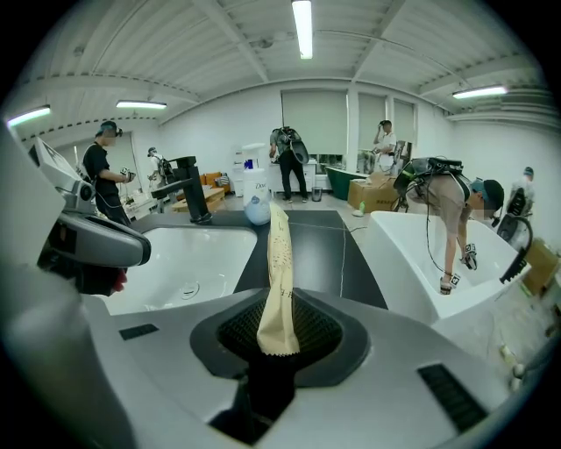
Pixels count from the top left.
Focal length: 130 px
pixel (315,218) z-depth ... 1ft
estimated depth of pixel (223,108) ... 8ft
depth reading for pixel (361,189) ... 6ft
excess range of pixel (319,204) relative to pixel (262,225) ... 7ft
